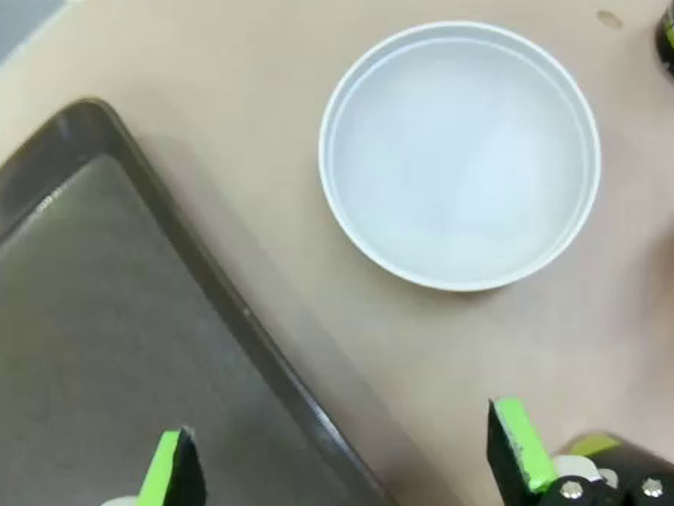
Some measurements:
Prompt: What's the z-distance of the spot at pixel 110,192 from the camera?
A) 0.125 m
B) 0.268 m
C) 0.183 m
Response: B

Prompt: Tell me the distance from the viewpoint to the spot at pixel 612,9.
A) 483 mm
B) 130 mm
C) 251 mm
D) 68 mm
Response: C

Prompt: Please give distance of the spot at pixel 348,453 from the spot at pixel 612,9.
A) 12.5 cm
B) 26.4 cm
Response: B

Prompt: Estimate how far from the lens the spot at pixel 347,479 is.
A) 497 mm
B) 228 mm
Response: B

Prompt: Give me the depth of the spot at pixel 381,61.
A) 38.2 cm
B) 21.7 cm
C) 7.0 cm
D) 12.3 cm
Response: B

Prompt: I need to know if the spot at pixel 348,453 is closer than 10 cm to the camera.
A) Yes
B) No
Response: B

